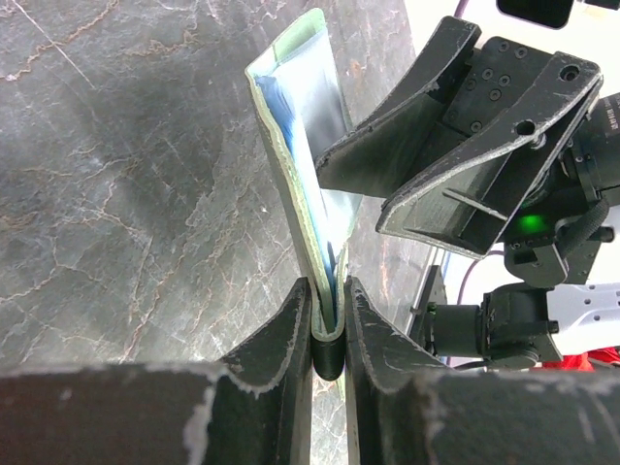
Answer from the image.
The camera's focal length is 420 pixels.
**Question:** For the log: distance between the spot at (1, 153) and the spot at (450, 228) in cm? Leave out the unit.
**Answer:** 17.8

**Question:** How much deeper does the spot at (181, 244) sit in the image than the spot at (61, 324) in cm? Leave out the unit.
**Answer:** 4.9

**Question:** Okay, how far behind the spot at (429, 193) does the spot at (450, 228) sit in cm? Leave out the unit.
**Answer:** 2.8

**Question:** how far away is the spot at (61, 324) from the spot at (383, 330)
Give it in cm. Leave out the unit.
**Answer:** 11.4

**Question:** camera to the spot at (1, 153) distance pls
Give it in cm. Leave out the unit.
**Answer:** 13.5

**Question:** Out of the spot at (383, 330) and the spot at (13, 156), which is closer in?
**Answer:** spot at (383, 330)

